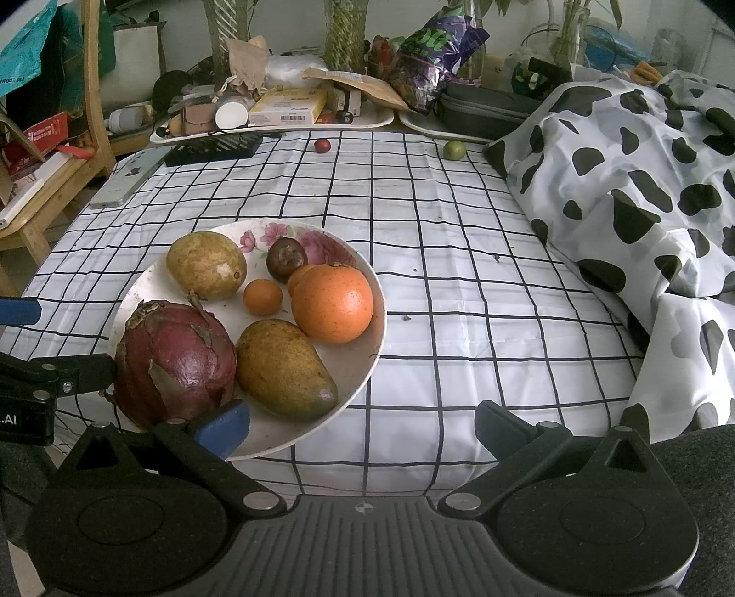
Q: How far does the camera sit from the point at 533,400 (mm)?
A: The camera is 218 millimetres from the point at 533,400.
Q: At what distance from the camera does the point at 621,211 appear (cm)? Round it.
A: I'd estimate 26 centimetres.
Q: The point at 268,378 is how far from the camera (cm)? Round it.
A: Depth: 18 centimetres.
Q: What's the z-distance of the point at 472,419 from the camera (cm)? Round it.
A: I'd estimate 21 centimetres.
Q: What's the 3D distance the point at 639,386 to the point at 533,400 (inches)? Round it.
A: My estimate is 4 inches.
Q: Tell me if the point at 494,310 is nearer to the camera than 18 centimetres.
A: no
